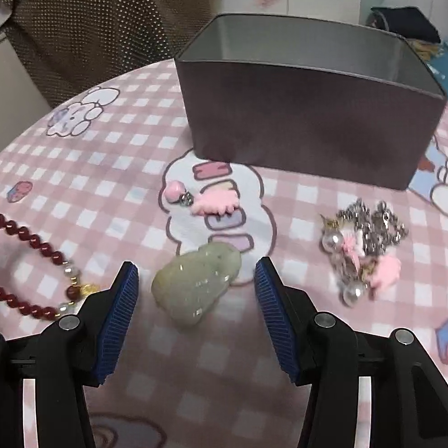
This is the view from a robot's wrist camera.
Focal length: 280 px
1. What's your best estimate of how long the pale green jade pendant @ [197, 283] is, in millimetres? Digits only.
45
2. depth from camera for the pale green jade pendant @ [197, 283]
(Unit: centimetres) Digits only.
12.3
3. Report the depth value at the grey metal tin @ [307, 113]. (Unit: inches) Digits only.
5.0
